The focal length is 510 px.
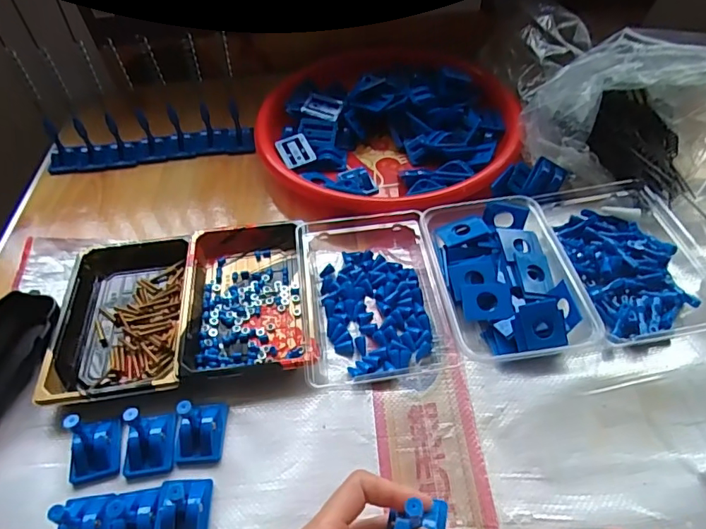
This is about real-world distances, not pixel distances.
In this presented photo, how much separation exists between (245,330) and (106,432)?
12.7 centimetres

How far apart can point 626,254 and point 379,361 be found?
0.246 metres

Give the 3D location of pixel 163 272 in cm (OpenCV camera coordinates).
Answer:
(-18.3, 0.8, 49.5)

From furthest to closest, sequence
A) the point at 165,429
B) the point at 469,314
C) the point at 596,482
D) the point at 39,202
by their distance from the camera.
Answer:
the point at 39,202, the point at 469,314, the point at 165,429, the point at 596,482

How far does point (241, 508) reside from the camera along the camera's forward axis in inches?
13.75

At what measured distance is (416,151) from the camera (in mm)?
575

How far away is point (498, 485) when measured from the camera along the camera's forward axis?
34.7 cm

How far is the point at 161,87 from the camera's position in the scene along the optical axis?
1.911 feet

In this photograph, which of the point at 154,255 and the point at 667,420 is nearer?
the point at 667,420

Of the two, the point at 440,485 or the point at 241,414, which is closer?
the point at 440,485

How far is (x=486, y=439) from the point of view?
36.7cm

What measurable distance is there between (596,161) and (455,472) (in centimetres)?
34.9

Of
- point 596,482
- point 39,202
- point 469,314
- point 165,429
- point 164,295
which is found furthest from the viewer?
point 39,202

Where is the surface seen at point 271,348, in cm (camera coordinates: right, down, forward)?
(-6.9, 7.1, 43.0)

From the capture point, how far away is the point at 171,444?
37.5 cm

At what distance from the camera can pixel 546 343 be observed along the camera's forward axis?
0.400m

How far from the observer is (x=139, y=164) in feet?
2.025

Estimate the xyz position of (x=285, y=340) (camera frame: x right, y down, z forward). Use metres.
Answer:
(-0.058, 0.065, 0.435)

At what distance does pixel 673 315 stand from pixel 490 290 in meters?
0.153

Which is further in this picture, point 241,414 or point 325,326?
point 325,326

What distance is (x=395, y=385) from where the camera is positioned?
406 mm

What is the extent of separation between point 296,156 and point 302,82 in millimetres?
131

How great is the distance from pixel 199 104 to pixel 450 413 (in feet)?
1.467
